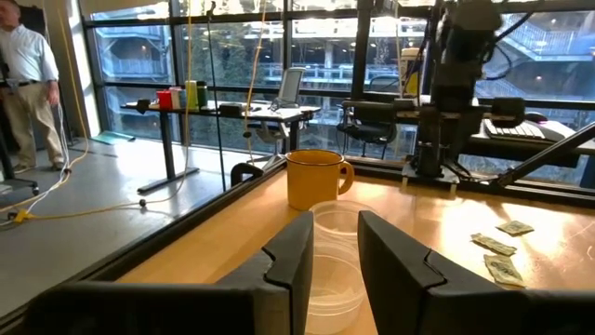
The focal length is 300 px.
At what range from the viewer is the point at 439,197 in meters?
0.636

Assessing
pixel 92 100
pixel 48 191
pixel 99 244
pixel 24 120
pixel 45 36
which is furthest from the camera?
pixel 92 100

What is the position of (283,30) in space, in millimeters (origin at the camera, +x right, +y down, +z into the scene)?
(-173, -1429, 3058)

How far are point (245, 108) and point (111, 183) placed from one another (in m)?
1.530

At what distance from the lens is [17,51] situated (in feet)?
8.854

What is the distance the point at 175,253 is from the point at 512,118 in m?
0.518

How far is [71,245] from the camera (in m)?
1.790

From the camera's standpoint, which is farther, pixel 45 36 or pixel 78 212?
pixel 45 36

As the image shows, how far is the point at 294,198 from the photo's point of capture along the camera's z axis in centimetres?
56.8

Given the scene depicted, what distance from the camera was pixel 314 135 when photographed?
331.9cm

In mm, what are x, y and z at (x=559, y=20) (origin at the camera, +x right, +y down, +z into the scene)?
(2138, -1233, 2460)

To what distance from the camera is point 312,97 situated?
3217 mm

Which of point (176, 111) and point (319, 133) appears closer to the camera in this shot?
point (176, 111)

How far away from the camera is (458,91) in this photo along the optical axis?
0.452 m

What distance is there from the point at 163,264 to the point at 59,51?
4411 millimetres

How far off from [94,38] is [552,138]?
183.27 inches

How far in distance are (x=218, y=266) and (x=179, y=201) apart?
2202 millimetres

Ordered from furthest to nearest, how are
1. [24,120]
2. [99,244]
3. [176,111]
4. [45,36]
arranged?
[45,36] → [24,120] → [176,111] → [99,244]

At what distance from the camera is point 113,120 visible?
4.034 m

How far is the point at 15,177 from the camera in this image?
8.428ft

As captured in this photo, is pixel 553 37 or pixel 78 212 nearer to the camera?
pixel 78 212

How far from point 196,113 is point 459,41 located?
1978mm

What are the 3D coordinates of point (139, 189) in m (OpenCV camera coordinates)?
(-1.353, 0.160, 2.528)
